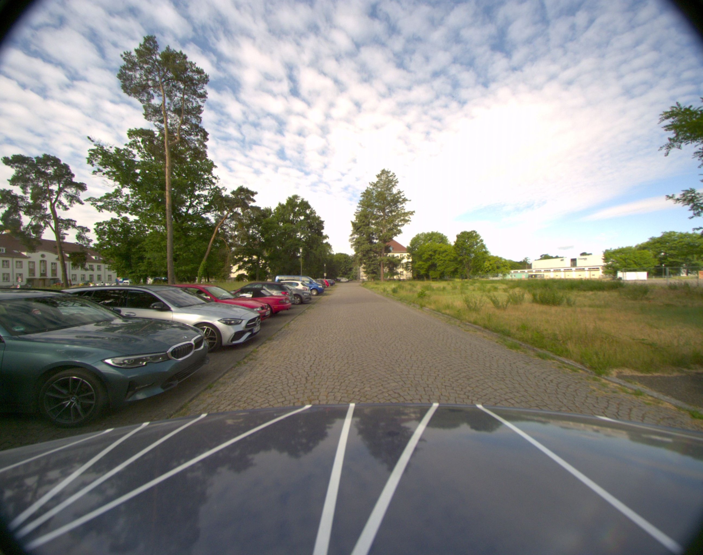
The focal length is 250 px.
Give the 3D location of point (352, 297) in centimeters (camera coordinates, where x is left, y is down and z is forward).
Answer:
(-2, 145, 2079)

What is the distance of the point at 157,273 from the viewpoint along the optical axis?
207 feet

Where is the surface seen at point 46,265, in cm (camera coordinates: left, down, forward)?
(9851, -457, 7936)

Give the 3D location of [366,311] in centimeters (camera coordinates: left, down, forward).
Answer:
(-63, 152, 1187)

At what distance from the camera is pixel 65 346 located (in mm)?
3008

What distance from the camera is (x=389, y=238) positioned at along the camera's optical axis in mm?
64424

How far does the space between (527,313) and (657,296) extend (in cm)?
921

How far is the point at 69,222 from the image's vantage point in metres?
40.7

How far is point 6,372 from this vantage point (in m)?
2.52

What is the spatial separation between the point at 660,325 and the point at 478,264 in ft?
158

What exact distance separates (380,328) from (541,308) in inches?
317

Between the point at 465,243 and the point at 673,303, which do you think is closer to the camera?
the point at 673,303

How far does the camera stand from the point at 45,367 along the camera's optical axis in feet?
8.61

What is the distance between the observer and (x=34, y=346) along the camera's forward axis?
288 centimetres

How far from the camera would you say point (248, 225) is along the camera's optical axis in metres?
46.9

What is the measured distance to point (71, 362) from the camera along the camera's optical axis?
8.87 feet

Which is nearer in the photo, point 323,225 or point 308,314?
point 308,314

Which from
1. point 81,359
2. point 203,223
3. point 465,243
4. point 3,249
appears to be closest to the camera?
point 81,359

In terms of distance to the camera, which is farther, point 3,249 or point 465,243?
point 3,249

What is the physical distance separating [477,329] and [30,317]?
32.1ft

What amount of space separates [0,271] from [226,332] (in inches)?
4496

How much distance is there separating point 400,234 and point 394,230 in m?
2.93

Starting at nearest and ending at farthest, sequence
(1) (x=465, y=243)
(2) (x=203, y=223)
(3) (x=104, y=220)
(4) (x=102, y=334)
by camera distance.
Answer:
(4) (x=102, y=334), (2) (x=203, y=223), (1) (x=465, y=243), (3) (x=104, y=220)
